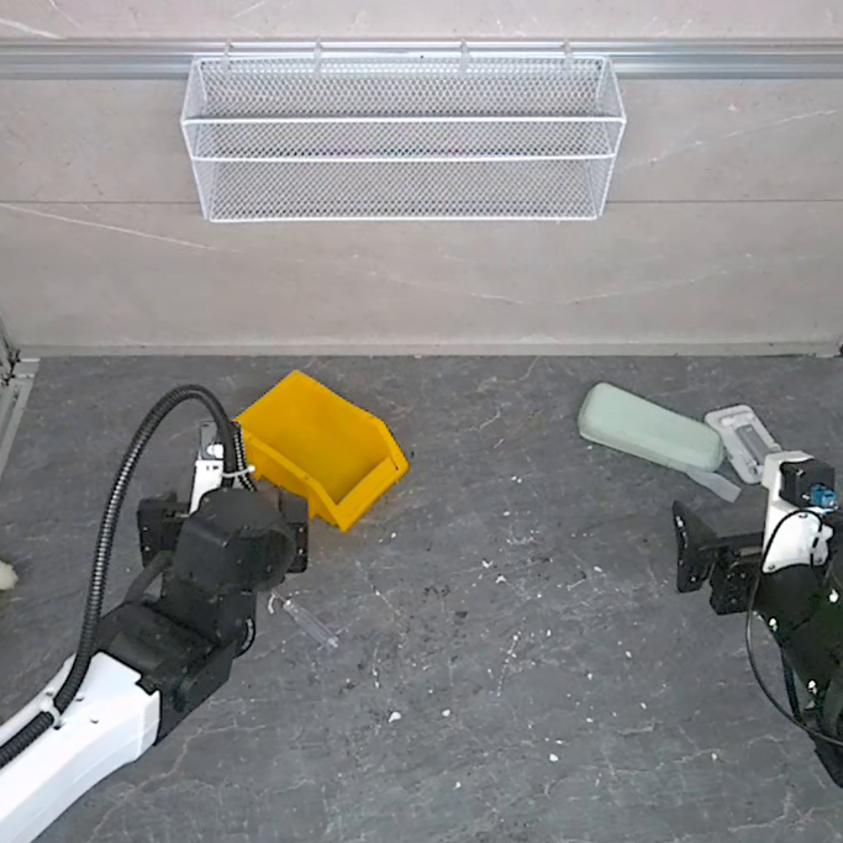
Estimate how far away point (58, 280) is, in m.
1.17
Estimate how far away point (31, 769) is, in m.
0.49
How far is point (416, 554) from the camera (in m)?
1.03
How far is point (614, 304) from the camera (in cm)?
121.0
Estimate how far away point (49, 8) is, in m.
0.91
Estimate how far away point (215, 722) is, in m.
0.91
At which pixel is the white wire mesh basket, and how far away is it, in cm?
(252, 153), 95.8 cm
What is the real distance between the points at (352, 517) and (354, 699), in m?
0.21
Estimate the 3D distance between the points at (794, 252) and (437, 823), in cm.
82.6
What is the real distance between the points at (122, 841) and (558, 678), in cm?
45.3
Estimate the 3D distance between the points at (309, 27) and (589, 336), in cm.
56.8
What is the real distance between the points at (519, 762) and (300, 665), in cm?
24.2
